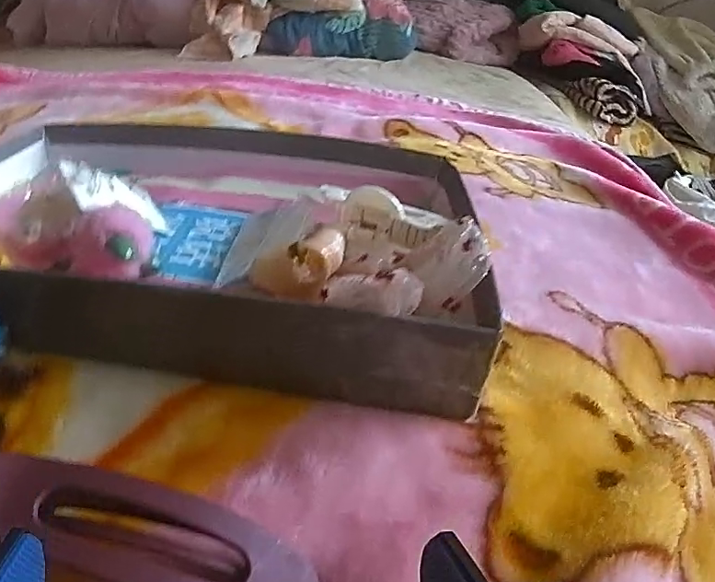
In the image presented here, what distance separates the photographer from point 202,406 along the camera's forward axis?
0.191 meters

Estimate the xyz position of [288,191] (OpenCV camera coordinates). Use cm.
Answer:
(-4.5, -6.8, 37.9)

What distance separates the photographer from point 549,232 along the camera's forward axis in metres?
0.400

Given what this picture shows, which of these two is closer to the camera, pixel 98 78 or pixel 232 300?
pixel 232 300

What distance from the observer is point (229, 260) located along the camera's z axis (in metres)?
0.269

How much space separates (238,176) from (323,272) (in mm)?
193

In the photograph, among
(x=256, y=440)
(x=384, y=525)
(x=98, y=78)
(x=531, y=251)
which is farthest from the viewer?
(x=98, y=78)

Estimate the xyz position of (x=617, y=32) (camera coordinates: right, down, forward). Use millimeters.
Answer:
(811, -790, 1445)

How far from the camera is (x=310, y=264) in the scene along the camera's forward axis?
0.733ft

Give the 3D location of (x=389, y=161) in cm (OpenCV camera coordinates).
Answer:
(2.4, -9.0, 38.7)

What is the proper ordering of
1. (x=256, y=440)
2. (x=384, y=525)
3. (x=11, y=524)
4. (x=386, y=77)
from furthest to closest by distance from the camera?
(x=386, y=77) > (x=256, y=440) > (x=384, y=525) > (x=11, y=524)

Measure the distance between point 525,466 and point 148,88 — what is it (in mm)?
594

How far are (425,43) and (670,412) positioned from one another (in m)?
1.523

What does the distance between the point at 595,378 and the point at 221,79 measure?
0.630 m

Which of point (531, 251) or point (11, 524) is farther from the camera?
point (531, 251)

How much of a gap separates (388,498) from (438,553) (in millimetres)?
68

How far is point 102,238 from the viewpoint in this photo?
230mm

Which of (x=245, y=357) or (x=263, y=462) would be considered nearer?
(x=263, y=462)

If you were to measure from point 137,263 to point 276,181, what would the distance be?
6.61 inches

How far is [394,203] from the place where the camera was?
28.4cm

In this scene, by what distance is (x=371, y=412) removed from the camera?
0.201m

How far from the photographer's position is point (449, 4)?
159.8 centimetres

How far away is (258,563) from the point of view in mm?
137
